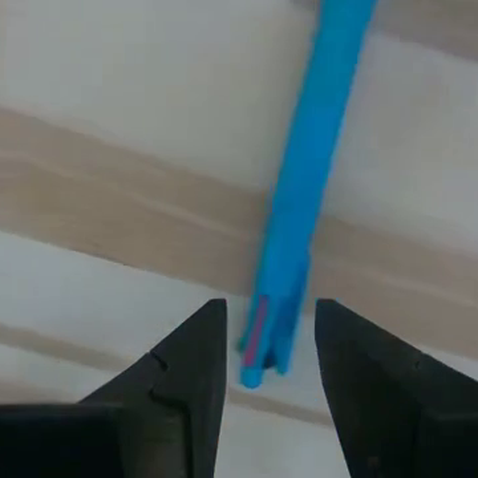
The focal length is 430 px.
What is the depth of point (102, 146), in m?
0.135
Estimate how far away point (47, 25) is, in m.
0.124
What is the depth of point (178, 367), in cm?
6.9
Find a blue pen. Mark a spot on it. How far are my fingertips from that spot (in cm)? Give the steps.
Where the fingertips would meet: pixel (272, 315), depth ≈ 10.9 cm
Blue pen: pixel (296, 199), depth ≈ 12.9 cm
Forward = object depth - fingertip depth = 12.9 - 10.9 = 2.0 cm
Right of the fingertips ≈ 0.9 cm
Down from the fingertips ≈ -3.1 cm
Distance = sqrt(forward^2 + right^2 + down^2) = sqrt(2.0^2 + 0.9^2 + (-3.1)^2) = 3.8 cm
